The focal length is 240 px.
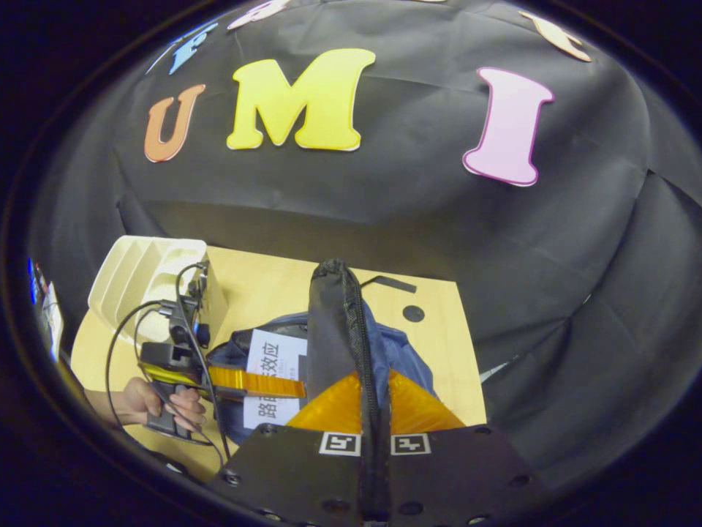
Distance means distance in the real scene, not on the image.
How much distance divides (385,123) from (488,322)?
703 mm

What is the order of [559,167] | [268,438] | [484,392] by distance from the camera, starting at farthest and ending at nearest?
1. [484,392]
2. [559,167]
3. [268,438]

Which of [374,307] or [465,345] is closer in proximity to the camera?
[465,345]

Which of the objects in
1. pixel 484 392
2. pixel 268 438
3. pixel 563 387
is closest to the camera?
pixel 268 438

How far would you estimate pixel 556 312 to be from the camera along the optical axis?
1.803ft

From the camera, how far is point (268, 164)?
53.6 centimetres

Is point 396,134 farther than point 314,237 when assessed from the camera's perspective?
No

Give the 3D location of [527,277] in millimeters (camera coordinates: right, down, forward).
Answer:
(478, 29, 529)

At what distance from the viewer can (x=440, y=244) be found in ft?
1.86

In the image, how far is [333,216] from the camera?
1.901ft

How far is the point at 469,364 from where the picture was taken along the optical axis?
43.1cm

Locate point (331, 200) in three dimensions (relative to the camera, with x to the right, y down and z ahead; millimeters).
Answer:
(-47, -171, 556)

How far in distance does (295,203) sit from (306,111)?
262 mm

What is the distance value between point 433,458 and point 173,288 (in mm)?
561

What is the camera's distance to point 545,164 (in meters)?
0.36

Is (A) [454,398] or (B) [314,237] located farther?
(B) [314,237]

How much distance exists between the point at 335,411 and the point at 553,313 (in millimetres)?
809

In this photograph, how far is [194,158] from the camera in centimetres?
55.0

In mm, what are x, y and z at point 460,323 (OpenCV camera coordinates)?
(269, 164, 533)

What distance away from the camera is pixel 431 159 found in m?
0.44

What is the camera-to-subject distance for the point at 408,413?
82 millimetres

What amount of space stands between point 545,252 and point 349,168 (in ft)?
1.76

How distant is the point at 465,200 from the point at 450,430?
0.52 m
